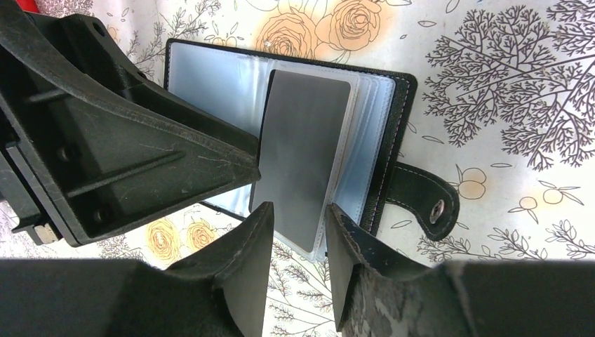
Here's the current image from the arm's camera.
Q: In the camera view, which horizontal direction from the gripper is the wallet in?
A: right
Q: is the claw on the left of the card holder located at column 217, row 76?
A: no
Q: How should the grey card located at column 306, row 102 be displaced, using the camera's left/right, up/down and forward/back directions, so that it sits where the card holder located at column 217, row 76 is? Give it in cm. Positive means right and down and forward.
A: [-5.4, -2.5, 3.9]
